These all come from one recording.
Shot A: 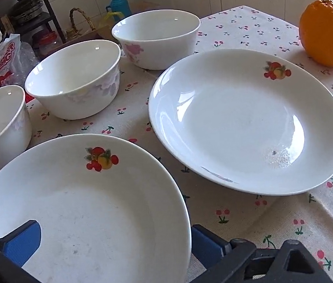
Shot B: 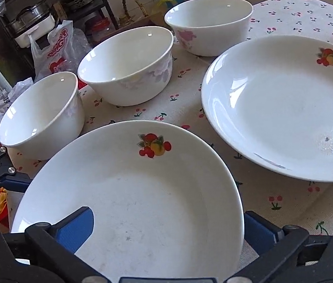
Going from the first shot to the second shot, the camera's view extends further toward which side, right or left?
left

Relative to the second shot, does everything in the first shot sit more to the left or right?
left

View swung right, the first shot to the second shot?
no

